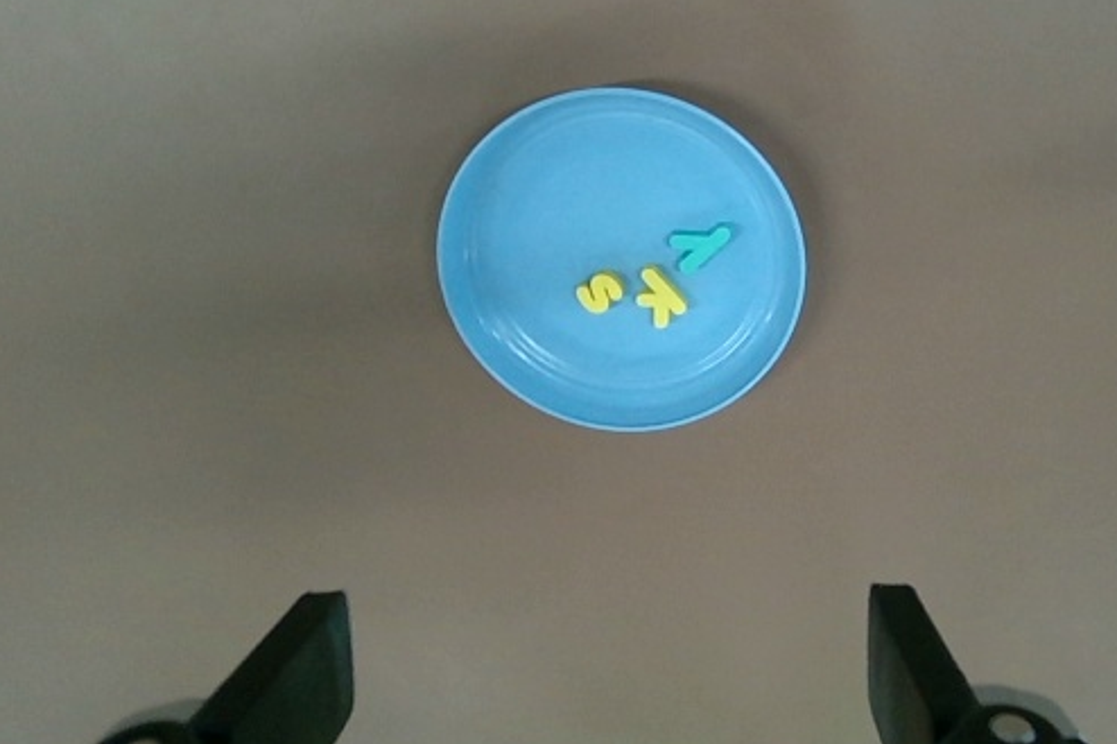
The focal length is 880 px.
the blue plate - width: 196 mm
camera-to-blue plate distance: 469 mm
